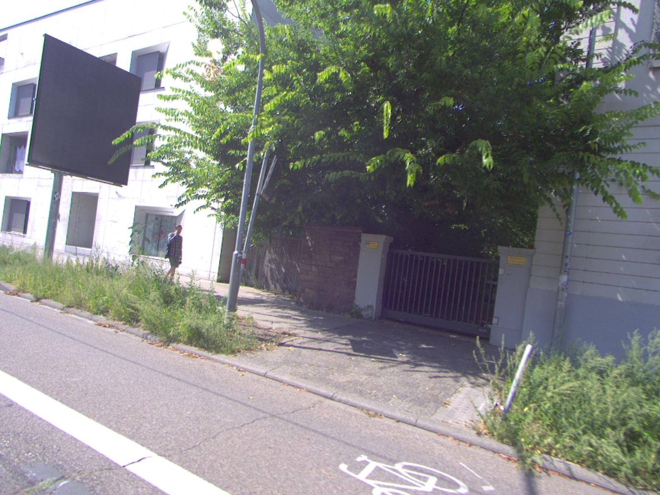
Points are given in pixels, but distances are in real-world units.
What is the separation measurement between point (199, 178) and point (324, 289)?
4.47 metres

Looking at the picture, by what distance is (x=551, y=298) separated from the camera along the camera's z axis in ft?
26.7

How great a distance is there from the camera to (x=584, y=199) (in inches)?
315

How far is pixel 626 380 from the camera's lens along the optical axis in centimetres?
413

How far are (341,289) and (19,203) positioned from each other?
23.4 m

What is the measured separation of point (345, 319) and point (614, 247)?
5.58 metres

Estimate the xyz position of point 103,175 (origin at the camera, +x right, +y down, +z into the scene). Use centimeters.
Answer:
(-625, -190, 1112)

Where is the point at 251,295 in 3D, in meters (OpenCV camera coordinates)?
(-2.37, 1.39, 12.28)

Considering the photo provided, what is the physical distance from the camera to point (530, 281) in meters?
8.40

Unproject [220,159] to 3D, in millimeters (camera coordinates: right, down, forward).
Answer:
(-2495, -1930, 9267)

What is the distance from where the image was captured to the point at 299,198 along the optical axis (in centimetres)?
897

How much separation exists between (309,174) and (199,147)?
2.37 meters

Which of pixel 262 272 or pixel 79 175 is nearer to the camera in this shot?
pixel 79 175

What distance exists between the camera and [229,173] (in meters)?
8.49

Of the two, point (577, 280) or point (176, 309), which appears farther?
point (577, 280)

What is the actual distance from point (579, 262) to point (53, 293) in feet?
34.6

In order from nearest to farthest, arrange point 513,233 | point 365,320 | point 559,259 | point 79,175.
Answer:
point 559,259 → point 365,320 → point 79,175 → point 513,233

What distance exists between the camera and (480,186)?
6772 millimetres

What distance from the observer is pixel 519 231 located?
22799 millimetres

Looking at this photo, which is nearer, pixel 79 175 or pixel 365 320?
pixel 365 320

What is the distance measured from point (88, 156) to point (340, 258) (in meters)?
7.24

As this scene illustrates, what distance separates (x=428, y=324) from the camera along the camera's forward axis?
9.67 m

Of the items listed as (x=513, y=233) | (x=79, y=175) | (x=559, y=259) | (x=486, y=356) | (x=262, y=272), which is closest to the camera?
(x=486, y=356)
